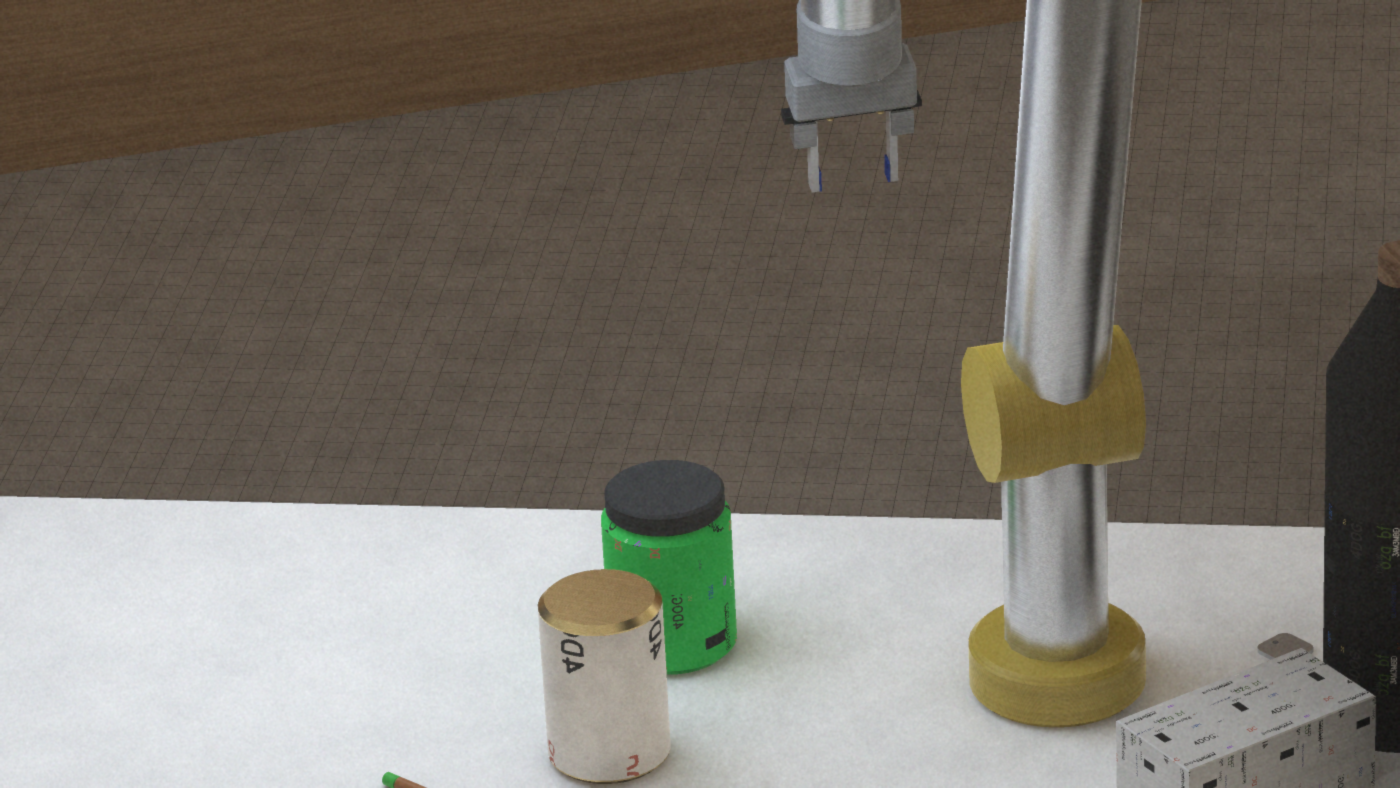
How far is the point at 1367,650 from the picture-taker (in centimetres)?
305.9

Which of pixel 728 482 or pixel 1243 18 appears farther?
pixel 1243 18

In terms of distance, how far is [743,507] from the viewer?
4.626 m

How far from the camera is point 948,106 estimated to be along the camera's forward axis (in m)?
5.352

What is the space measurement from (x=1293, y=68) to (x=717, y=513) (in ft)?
7.687

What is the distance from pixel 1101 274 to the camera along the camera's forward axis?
2984mm

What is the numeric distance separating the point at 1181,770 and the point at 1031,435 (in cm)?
22.3

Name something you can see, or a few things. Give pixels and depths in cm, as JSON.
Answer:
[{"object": "can", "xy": [604, 676], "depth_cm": 305.7}]

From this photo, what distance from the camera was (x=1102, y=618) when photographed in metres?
3.133

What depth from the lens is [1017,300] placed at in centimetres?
300.8

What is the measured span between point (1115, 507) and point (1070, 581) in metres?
1.499

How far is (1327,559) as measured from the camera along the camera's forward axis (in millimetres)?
3064

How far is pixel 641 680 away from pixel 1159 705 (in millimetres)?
306

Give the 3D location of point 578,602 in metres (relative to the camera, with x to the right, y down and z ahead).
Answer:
(-0.072, 0.123, 3.069)

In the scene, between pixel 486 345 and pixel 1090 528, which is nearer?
pixel 1090 528

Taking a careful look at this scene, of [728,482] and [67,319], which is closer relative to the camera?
[728,482]

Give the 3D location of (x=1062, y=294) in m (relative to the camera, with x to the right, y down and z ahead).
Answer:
(0.209, -0.057, 2.985)

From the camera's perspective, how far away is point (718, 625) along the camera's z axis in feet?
10.485
